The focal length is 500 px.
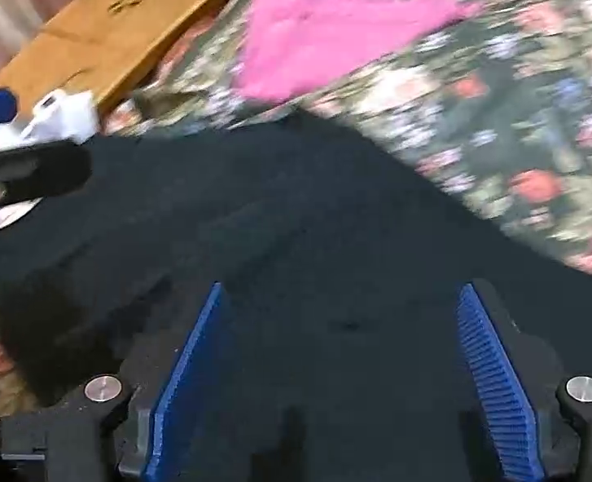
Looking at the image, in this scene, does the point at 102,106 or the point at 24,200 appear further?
the point at 102,106

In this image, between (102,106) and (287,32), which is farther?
(102,106)

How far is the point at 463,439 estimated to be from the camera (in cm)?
18.2

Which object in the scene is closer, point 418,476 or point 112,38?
point 418,476

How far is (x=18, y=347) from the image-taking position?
0.27 meters

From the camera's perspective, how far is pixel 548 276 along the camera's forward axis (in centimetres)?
23.2

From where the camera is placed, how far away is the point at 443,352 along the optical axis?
0.21m

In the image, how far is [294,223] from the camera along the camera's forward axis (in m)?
0.27

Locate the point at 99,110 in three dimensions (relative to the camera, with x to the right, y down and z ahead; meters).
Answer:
(-0.261, -0.163, 0.613)

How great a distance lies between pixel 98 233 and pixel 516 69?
0.32 metres

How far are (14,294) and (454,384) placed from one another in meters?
0.29

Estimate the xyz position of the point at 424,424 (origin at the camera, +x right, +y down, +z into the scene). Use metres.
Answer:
(0.050, 0.076, 0.191)

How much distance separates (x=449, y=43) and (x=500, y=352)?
335mm

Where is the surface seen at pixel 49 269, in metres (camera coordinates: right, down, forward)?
(-0.174, 0.025, 0.326)

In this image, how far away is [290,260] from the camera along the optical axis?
0.851ft

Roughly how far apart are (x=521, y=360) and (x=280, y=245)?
0.19m

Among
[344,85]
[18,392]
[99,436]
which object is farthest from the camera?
[344,85]

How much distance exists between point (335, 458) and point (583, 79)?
30.3 centimetres

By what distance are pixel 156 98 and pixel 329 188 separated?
0.988 ft

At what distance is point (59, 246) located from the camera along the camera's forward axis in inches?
13.61

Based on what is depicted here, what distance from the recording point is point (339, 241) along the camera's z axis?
10.20 inches

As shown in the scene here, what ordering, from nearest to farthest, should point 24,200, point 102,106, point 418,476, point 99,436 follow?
point 99,436
point 24,200
point 418,476
point 102,106

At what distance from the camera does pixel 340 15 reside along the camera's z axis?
1.692ft
